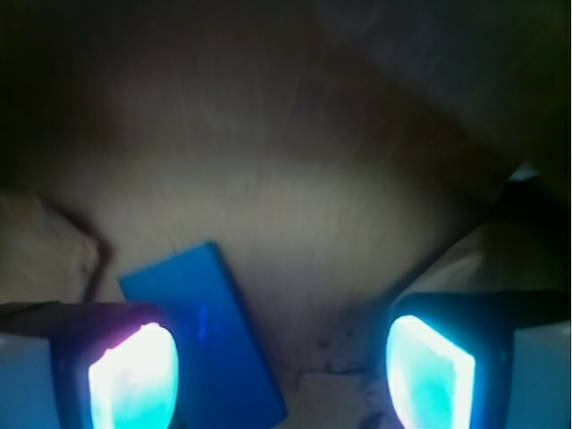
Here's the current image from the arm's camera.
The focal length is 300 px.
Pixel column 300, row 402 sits 10cm from the camera.
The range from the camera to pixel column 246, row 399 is 8cm.
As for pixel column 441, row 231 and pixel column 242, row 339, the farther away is pixel column 441, row 231.
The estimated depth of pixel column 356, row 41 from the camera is 9cm.
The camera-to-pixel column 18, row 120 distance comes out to 9cm.
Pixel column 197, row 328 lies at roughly 8cm from the camera.
